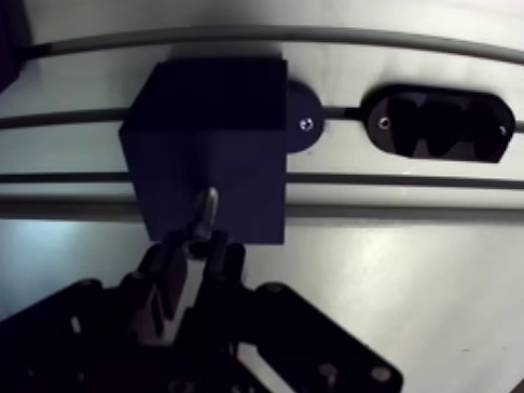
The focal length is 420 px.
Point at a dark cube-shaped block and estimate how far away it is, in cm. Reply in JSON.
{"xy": [203, 129], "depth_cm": 17.3}
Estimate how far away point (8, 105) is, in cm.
23.9
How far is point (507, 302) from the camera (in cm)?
35.6
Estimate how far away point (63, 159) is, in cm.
27.0
